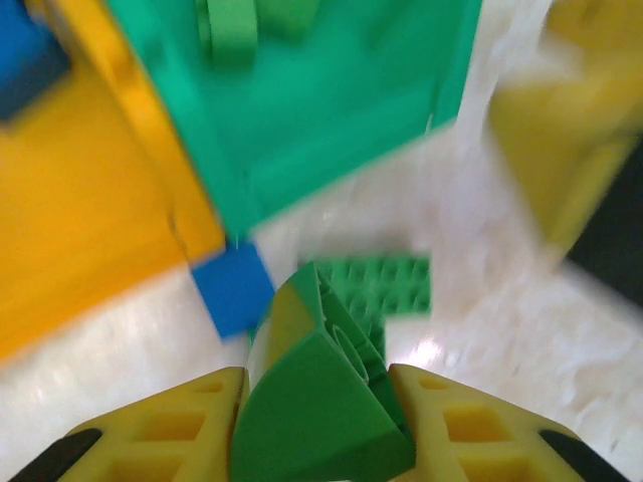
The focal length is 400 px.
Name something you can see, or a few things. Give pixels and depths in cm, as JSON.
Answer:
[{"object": "green bin", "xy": [332, 141], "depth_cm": 15.7}]

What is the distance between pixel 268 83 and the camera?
193mm

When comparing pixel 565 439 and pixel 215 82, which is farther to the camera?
pixel 215 82

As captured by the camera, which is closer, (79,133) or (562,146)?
(562,146)

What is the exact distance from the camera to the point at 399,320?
212mm

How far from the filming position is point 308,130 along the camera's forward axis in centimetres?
19.7

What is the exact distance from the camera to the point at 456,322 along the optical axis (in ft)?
0.720

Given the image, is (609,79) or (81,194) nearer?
(609,79)

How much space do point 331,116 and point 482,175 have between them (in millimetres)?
94

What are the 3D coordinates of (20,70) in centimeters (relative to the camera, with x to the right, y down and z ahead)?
(-11.1, -6.5, 14.7)

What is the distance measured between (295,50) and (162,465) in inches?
7.50

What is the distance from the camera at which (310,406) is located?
65mm

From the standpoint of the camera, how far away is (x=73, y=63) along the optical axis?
17.0 cm

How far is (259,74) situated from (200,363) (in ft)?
0.468

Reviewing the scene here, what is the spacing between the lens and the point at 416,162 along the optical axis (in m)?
0.215

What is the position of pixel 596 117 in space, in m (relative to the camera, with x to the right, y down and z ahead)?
(0.050, -0.022, 0.069)

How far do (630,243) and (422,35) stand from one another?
129mm

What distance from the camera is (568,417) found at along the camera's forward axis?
235 millimetres
